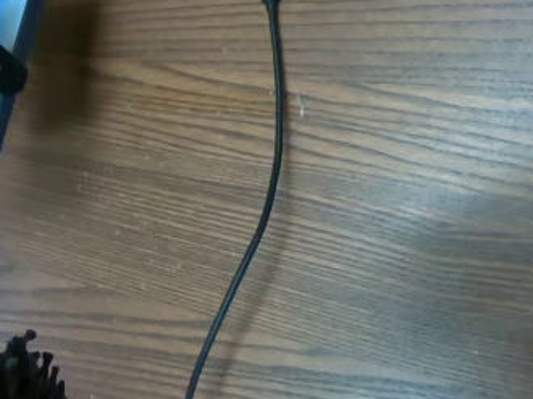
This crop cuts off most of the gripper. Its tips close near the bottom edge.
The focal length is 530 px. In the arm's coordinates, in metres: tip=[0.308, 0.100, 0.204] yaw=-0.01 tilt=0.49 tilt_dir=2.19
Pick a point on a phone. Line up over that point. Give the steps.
Phone: pixel (8, 15)
Spot straight below the gripper: (433, 240)
Offset right in the image ~ -0.241 m
Offset up in the image ~ 0.129 m
Image right, in the arm's axes = (cos(yaw), sin(yaw)) = (cos(-0.01), sin(-0.01)) = (1.000, -0.010)
Image up, in the arm's axes = (-sin(yaw), cos(yaw)) = (0.010, 1.000)
Move = offset right * image right + offset up * image up = -0.241 * (1.000, -0.010) + 0.129 * (0.010, 1.000) = (-0.240, 0.131) m
Target = tip + move = (0.308, 0.100) + (-0.240, 0.131) = (0.068, 0.231) m
Distance to move = sqrt((-0.240)**2 + 0.131**2) = 0.273 m
Lined up to begin with (within 0.02 m)? 0.273 >= 0.02, so no
